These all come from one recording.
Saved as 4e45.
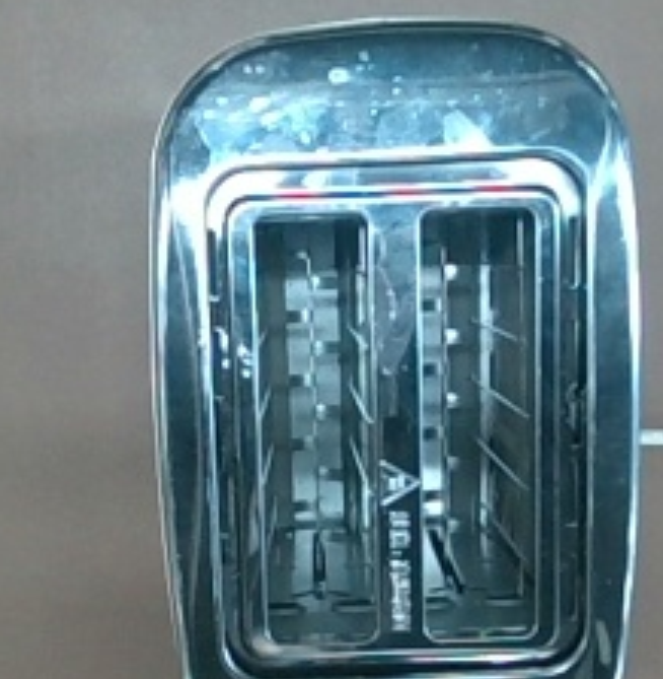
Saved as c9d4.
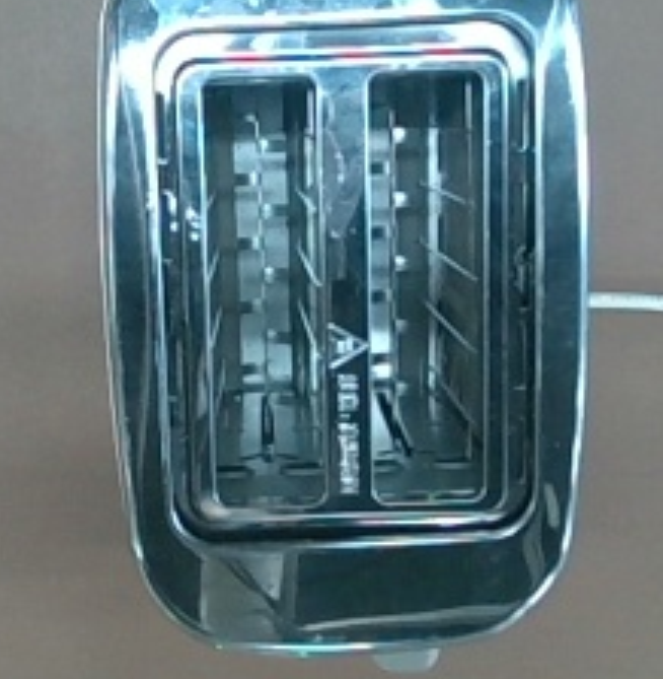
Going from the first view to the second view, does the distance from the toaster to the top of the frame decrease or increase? Decrease.
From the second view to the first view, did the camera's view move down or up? Up.
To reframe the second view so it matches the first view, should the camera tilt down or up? Up.
